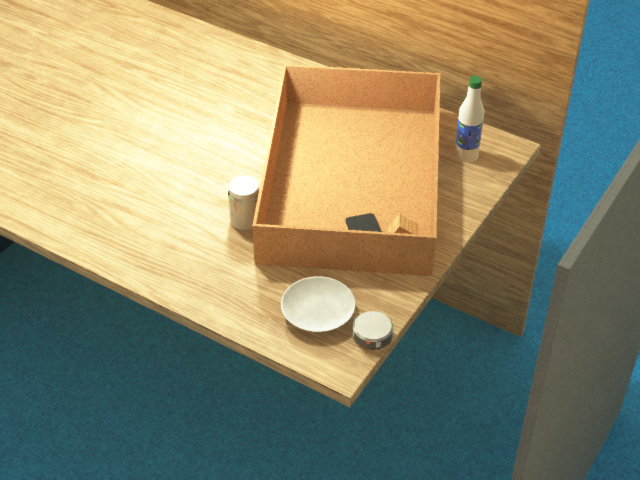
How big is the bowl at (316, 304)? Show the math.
Real span ≈ 15.7 cm
Edge pixels: (281, 304), (354, 304)
Span in pixels = 354 - 281 = 73 px
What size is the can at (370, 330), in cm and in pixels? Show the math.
Real span ≈ 8.1 cm
Edge pixels: (353, 330), (392, 330)
Span in pixels = 392 - 353 = 39 px
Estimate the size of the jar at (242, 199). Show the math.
Real span ≈ 12.5 cm
Edge pixels: (237, 228), (246, 176)
Span in pixels = √((246 - 237)² + (228 - 176)²) = 53 px
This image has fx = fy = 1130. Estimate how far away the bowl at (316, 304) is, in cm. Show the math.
Distance = focal length × real span / span in pixels = 1130 × 15.7 / 73 = 243.0 cm
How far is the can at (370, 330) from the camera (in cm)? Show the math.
Distance = focal length × real span / span in pixels = 1130 × 8.1 / 39 = 234.7 cm
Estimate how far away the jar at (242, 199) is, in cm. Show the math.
Distance = focal length × real span / span in pixels = 1130 × 12.5 / 53 = 266.5 cm
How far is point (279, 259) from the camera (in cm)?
251.9
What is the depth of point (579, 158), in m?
4.131
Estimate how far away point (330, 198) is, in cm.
269.1
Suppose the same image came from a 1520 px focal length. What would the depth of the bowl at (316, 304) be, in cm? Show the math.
Distance = focal length × real span / span in pixels = 1520 × 15.7 / 73 = 326.9 cm
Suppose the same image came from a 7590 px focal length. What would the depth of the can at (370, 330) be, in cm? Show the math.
Distance = focal length × real span / span in pixels = 7590 × 8.1 / 39 = 1576.4 cm
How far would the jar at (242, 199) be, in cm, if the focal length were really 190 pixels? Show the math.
Distance = focal length × real span / span in pixels = 190 × 12.5 / 53 = 44.8 cm
